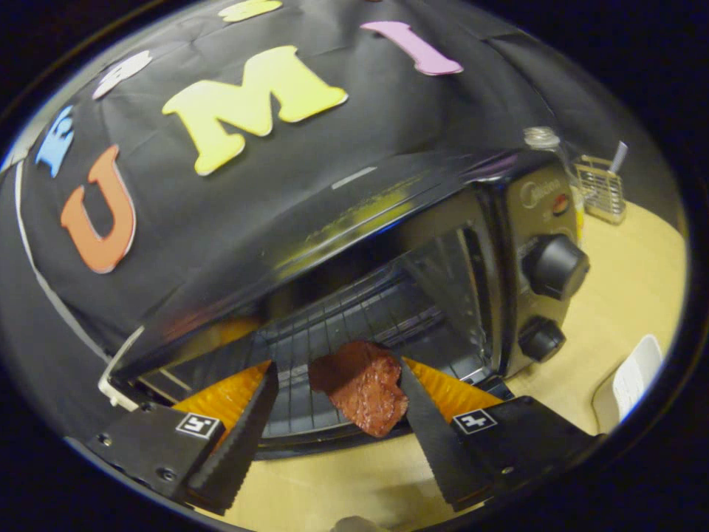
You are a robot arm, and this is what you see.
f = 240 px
- Which sits in front relative to the camera, point [228, 421] or point [245, 189]?
= point [228, 421]
- Report the depth value at point [237, 420]. I need it in mm.
= 73
- How far is point [416, 356] from point [237, 420] in mm?
= 185
- How far back from the lens is point [416, 356] in mm?
= 217
- Compared with point [186, 406], is point [529, 295] closer to the camera? Return a boolean.
= false
- What is the depth value of point [385, 123] in mm?
= 407
- how far point [186, 406] from point [228, 421]
I need it in mm.
= 25
